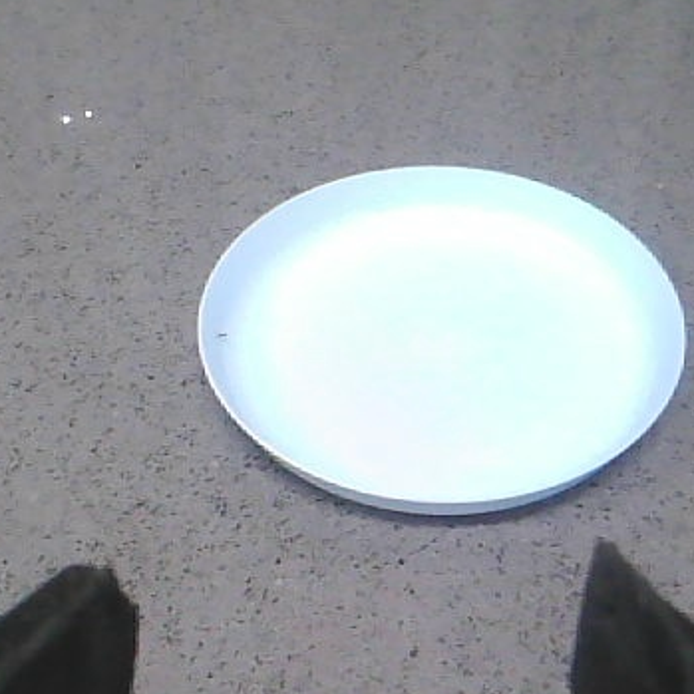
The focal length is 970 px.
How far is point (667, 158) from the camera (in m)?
0.467
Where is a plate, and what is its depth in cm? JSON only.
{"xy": [442, 341], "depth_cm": 39.0}
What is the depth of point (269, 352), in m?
0.386
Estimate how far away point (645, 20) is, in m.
0.552
